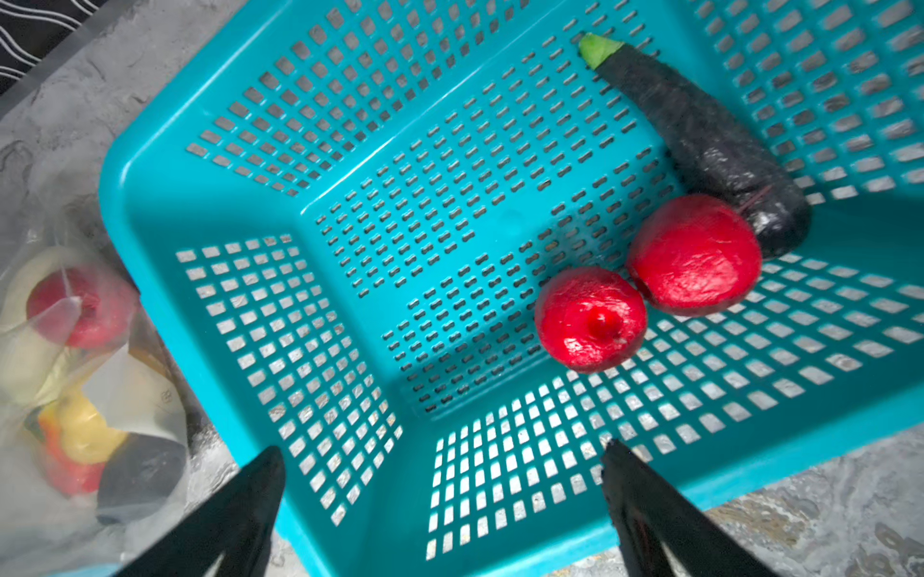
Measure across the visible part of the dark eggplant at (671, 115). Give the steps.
Physical span ≈ 16.3 cm
Edges: (586, 34), (802, 241)
Apparent span = √((802 − 586)² + (241 − 34)²) = 299 px
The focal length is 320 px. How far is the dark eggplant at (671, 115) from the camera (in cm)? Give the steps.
Depth = focal length × physical span ÷ apparent span = 320 × 16.3 ÷ 299 = 17.4 cm
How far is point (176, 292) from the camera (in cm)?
16.4
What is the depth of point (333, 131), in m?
0.203
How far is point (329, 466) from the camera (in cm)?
18.7
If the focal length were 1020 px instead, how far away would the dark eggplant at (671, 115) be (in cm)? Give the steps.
Depth = focal length × physical span ÷ apparent span = 1020 × 16.3 ÷ 299 = 55.6 cm
